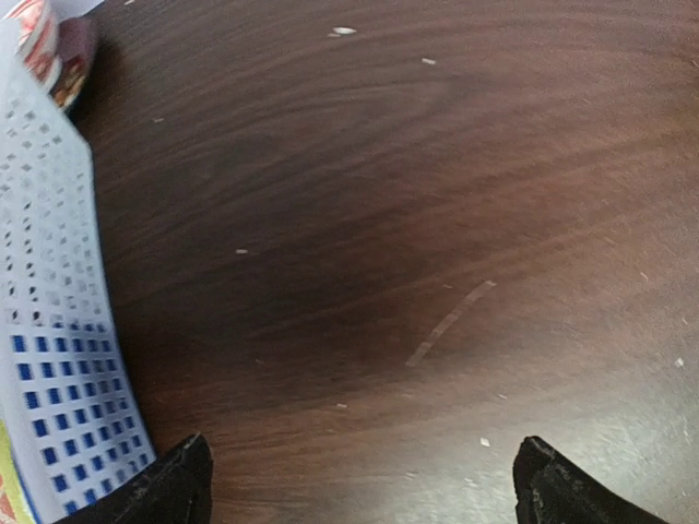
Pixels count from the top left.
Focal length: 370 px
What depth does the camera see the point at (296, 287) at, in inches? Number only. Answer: 6.9
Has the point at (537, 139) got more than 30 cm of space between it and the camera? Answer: No.
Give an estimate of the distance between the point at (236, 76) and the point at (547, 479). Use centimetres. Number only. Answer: 23.9
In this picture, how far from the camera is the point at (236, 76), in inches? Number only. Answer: 7.6
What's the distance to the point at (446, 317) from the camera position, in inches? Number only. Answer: 6.5
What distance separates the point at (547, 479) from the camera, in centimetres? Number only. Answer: 7.2
